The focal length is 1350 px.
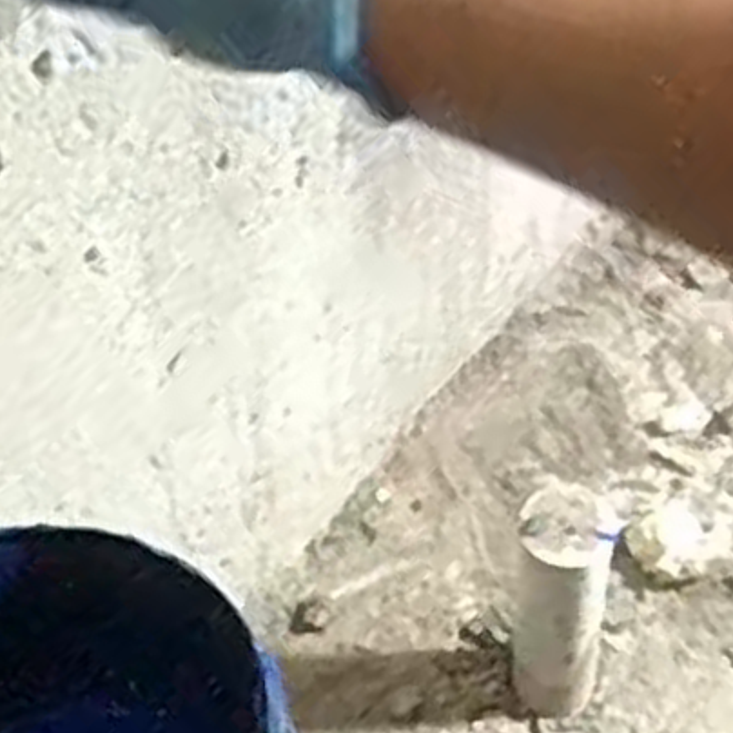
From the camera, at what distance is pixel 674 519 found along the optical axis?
89.7 cm

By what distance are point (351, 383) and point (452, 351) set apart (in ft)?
0.396

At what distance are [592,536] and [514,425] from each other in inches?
10.12

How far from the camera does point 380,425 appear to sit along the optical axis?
911 mm

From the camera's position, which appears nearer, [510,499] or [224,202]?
[224,202]

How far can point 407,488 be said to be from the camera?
92.8 cm

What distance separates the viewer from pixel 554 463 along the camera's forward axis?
950 mm

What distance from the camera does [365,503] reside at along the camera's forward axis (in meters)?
0.917

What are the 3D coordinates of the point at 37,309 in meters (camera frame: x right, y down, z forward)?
(-0.136, -0.023, 0.555)

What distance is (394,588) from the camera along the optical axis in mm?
878

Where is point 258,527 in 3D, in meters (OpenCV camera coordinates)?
(-0.066, 0.099, 0.822)

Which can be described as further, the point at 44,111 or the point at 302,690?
the point at 302,690

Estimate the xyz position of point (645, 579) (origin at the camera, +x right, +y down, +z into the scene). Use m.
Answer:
(0.183, 0.140, 0.879)

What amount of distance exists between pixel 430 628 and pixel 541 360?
237 mm

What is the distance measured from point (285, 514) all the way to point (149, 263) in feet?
0.924

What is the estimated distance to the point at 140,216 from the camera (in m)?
0.584

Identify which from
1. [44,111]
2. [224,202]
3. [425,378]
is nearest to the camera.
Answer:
[44,111]

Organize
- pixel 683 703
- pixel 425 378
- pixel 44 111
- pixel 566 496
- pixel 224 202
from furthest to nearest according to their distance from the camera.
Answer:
pixel 425 378
pixel 683 703
pixel 566 496
pixel 224 202
pixel 44 111

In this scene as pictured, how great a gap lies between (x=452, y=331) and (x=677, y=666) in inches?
10.57

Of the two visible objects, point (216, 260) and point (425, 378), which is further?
point (425, 378)

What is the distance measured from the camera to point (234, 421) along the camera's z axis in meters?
0.739

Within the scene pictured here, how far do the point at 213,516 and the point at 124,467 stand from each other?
11.0 cm

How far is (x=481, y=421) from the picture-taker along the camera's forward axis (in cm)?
96.5
